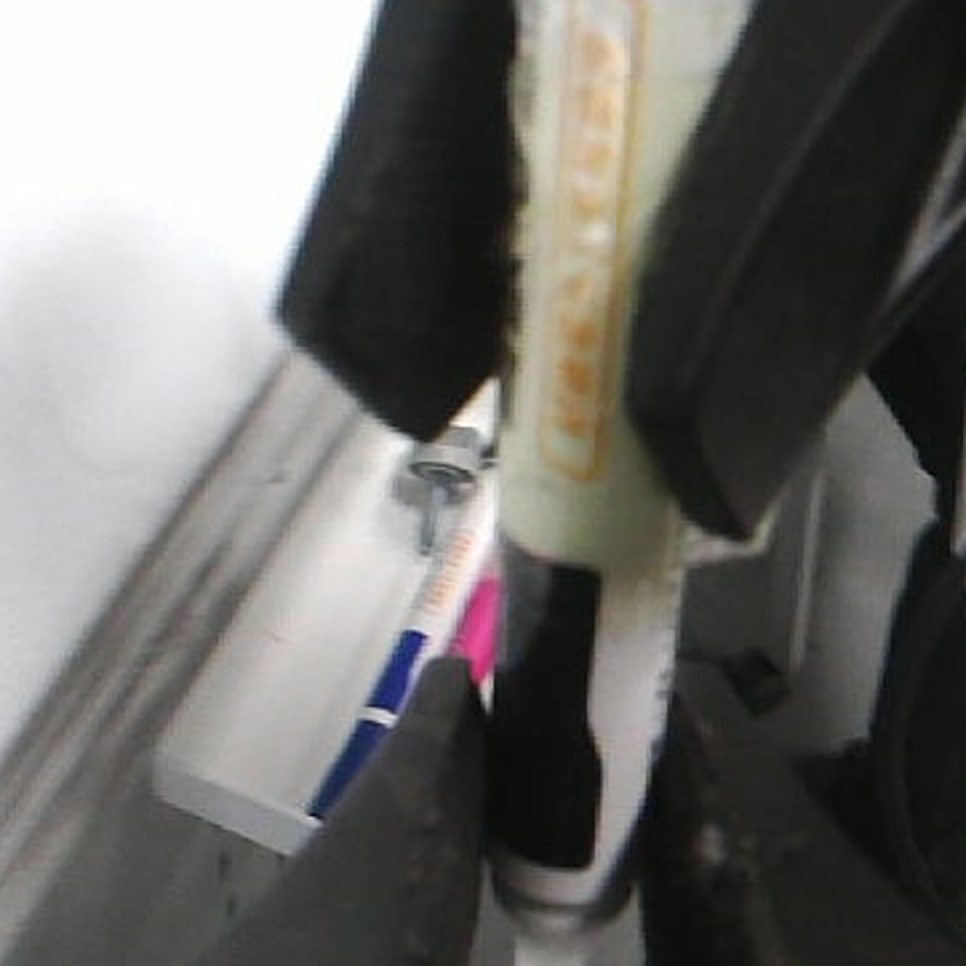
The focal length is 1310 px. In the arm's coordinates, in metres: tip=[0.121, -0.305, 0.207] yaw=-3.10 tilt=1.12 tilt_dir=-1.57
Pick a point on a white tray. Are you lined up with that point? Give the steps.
White tray: pixel (257, 761)
Going straight down, the gripper lands at: (571, 758)
Gap right in the image ≈ -0.059 m
Gap up in the image ≈ 0.128 m
Image right, in the arm's axes = (cos(yaw), sin(yaw)) = (cos(-3.10), sin(-3.10)) = (-0.999, -0.042)
Image up, in the arm's axes = (-sin(yaw), cos(yaw)) = (0.042, -0.999)
Move = gap right × image right + gap up × image up = -0.059 × (-0.999, -0.042) + 0.128 × (0.042, -0.999) = (0.064, -0.125) m
New position = tip + move = (0.121, -0.305) + (0.064, -0.125) = (0.185, -0.430) m
Distance to move = √(0.064² + (-0.125)²) = 0.140 m
Lined up (within 0.02 m)? 0.140 ≥ 0.02, so no
